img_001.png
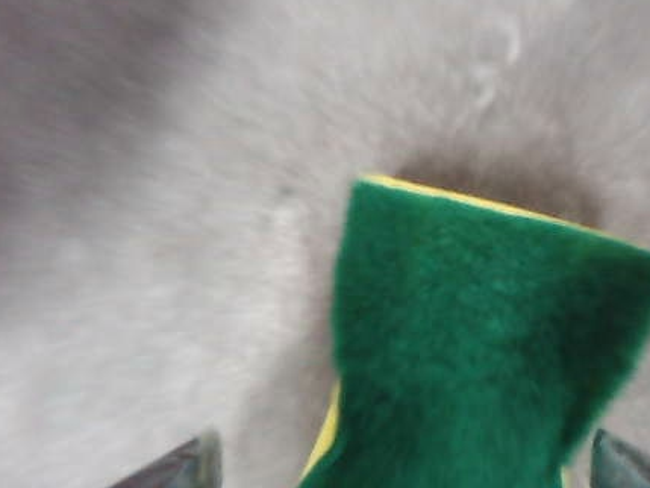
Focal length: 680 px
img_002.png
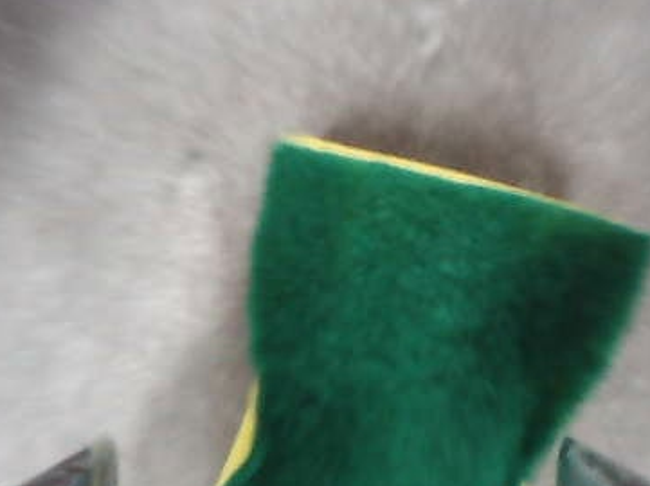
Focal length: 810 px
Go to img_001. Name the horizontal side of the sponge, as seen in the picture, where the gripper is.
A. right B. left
B. left

